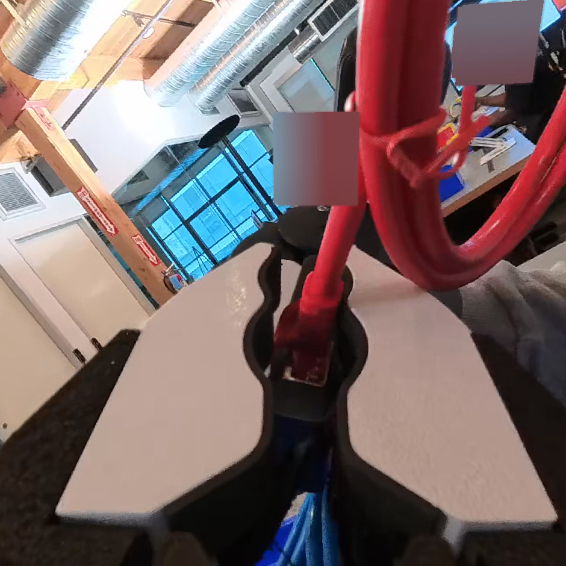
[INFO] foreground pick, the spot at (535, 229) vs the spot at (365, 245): The spot at (365, 245).
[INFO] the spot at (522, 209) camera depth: 11.2 cm.
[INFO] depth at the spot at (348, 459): 7.0 cm.
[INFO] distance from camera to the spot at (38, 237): 506.7 cm.
